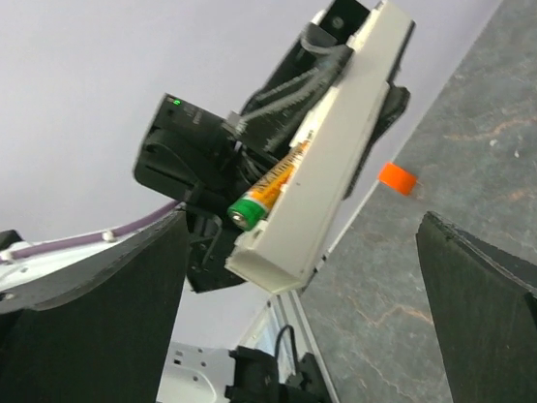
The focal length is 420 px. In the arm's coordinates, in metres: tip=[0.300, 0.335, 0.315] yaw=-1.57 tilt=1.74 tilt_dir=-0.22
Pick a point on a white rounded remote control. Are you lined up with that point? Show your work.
White rounded remote control: pixel (335, 132)
Going straight down, the gripper lands at: (303, 218)
Gap right in the picture ≈ 0.023 m
Gap up in the picture ≈ 0.027 m
Picture right, in the arm's axes = (cos(yaw), sin(yaw)) = (cos(-1.57), sin(-1.57)) = (0.001, -1.000)
Picture up, in the arm's axes = (-sin(yaw), cos(yaw)) = (1.000, 0.001)
Move = gap right · picture right + gap up · picture up = 0.023 · (0.001, -1.000) + 0.027 · (1.000, 0.001) = (0.027, -0.023) m
Target = tip + move = (0.300, 0.335) + (0.027, -0.023) = (0.327, 0.312) m
Distance to move = √(0.027² + (-0.023)²) = 0.035 m
Lined up (within 0.02 m)? 0.035 ≥ 0.02, so no
